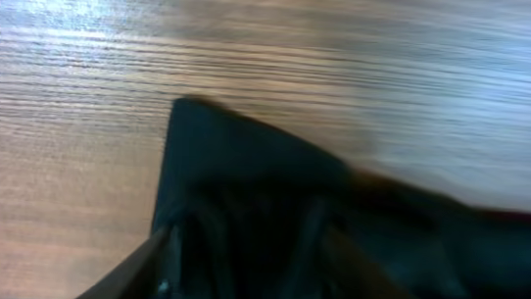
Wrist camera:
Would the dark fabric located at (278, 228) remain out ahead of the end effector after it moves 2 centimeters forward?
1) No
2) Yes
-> 2
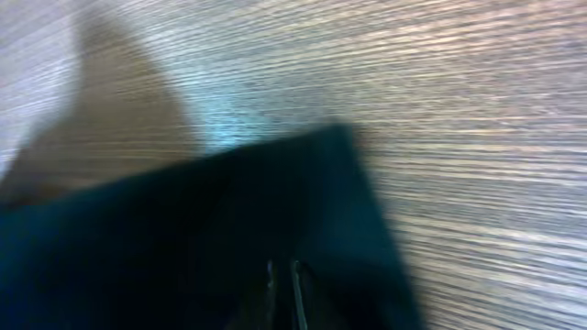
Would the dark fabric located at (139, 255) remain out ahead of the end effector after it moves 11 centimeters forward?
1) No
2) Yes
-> 1
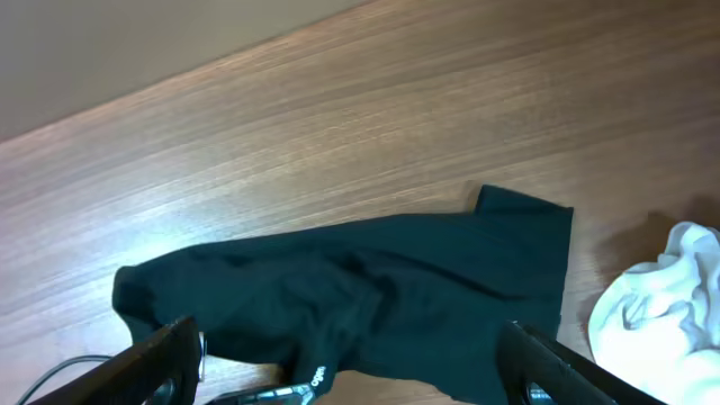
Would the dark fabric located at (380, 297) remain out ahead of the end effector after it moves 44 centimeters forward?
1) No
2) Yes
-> 1
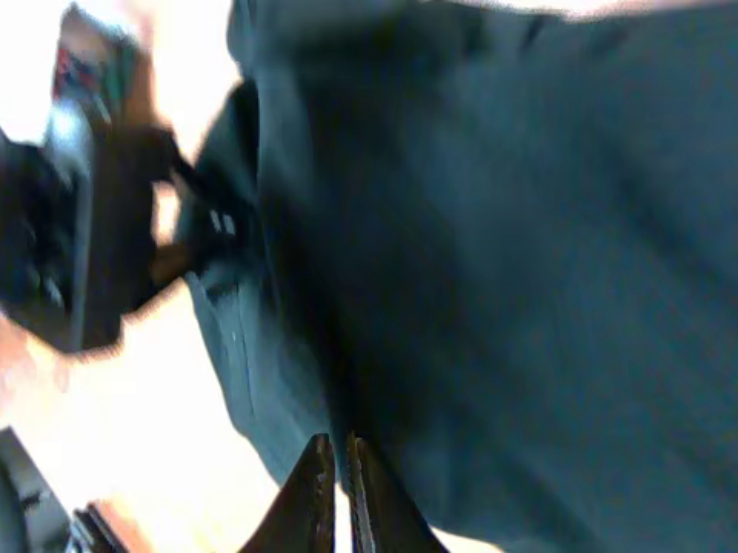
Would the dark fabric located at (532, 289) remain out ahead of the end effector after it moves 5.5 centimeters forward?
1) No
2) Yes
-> 2
